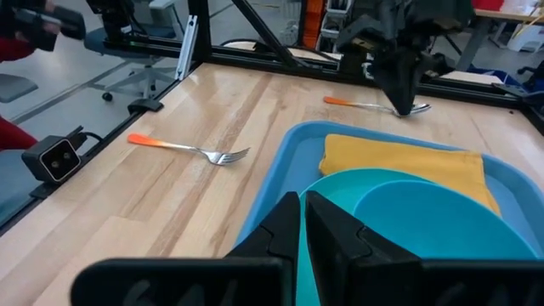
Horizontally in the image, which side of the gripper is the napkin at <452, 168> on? right
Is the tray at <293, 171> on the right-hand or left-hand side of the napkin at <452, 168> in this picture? left
